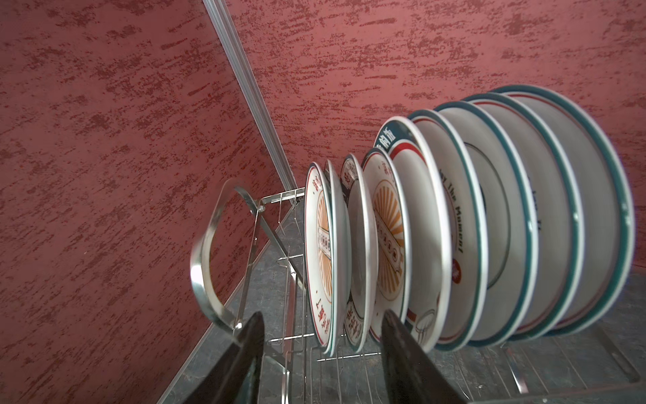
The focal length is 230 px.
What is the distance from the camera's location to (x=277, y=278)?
2.116 ft

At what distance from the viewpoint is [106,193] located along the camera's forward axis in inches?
16.04

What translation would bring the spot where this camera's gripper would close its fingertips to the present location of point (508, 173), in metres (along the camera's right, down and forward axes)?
(0.120, -0.064, 0.047)

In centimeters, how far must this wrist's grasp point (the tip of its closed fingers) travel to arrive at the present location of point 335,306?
6.9

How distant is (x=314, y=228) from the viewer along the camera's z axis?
12.23 inches

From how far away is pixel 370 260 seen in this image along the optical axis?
6.11 inches

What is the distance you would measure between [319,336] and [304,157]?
561 millimetres

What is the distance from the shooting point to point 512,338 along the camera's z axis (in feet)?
0.54

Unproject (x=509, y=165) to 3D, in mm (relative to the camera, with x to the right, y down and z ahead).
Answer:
(116, -18, 139)

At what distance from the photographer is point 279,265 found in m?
0.67

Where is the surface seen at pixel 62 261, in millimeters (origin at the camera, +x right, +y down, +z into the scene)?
(-422, 99, 373)

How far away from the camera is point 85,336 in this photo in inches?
16.26

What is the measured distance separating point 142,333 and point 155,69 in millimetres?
518

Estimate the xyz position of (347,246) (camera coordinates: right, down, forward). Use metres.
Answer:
(0.022, 0.037, 0.178)

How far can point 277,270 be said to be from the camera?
0.66 meters

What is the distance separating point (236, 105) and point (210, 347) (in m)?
0.58

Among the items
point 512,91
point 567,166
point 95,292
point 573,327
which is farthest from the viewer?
point 95,292

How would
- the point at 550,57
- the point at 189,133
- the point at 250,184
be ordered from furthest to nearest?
the point at 250,184, the point at 189,133, the point at 550,57

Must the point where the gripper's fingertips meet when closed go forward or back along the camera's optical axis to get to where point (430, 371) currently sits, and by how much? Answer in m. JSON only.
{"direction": "back", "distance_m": 0.031}

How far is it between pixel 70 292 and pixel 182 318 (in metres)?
0.24

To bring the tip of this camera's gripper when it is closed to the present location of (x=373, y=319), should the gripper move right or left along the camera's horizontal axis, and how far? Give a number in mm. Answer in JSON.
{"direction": "right", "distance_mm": 49}

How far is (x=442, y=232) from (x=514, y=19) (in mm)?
374

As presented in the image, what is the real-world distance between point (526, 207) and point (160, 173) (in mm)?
575

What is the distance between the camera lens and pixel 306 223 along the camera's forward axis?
0.33m

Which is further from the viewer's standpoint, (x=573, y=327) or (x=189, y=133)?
(x=189, y=133)

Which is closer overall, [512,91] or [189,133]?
[512,91]

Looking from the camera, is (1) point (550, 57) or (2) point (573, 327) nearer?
(2) point (573, 327)
